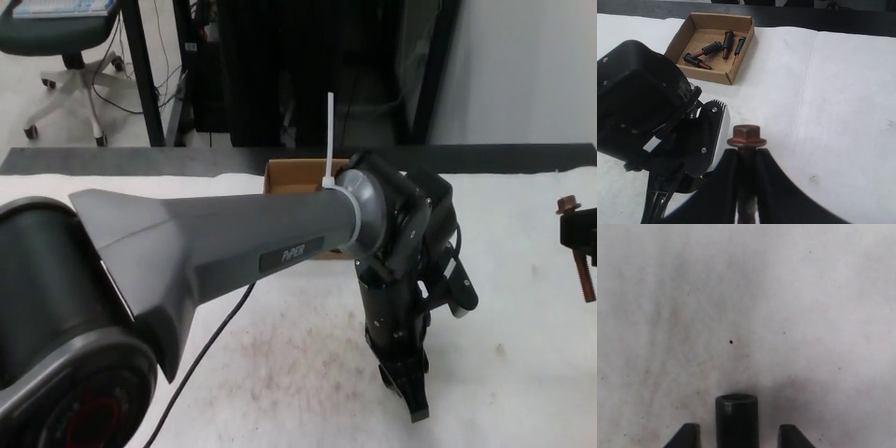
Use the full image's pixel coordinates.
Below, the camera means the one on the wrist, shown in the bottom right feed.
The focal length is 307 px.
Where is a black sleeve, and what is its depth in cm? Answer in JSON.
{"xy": [737, 438], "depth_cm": 12.3}
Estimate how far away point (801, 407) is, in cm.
13.8
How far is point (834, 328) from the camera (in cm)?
13.5
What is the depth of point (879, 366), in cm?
13.7
